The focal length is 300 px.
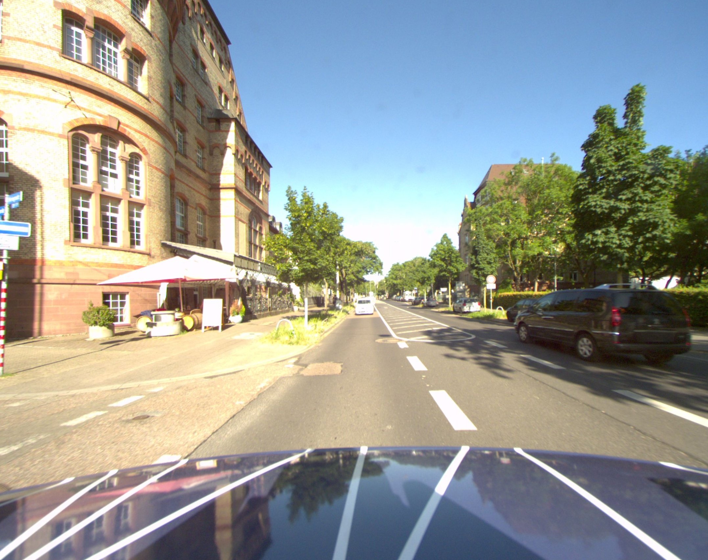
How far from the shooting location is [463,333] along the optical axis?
12498mm

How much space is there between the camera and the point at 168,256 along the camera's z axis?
17.1 metres

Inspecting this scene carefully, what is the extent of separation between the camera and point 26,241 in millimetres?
6929

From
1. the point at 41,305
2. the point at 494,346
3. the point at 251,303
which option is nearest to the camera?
the point at 494,346

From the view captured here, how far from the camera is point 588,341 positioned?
21.6 feet

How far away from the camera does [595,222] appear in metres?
11.0

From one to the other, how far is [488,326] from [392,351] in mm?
9577

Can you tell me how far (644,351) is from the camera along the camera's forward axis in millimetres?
5273

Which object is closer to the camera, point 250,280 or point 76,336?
point 76,336

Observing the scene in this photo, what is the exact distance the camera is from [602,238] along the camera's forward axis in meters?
10.2

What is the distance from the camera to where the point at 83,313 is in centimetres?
1313

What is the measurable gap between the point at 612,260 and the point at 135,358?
15.6 metres

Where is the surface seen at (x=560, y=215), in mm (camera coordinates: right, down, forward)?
(22302, -6894, 31915)

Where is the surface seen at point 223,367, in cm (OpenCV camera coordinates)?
(-332, 224, 765)

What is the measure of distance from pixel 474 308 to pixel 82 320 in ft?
81.6

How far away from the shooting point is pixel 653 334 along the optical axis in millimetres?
5296

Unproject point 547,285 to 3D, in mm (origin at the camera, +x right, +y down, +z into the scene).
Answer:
(26872, 888, 40506)

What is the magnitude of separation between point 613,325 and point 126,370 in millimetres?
11220

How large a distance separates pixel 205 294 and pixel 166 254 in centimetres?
836

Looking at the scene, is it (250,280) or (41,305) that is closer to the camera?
(41,305)

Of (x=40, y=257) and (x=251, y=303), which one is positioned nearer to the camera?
(x=40, y=257)

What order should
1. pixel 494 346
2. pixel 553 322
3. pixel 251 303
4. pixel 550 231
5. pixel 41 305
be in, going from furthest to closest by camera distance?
pixel 550 231
pixel 251 303
pixel 41 305
pixel 494 346
pixel 553 322

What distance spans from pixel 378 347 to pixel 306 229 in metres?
6.61
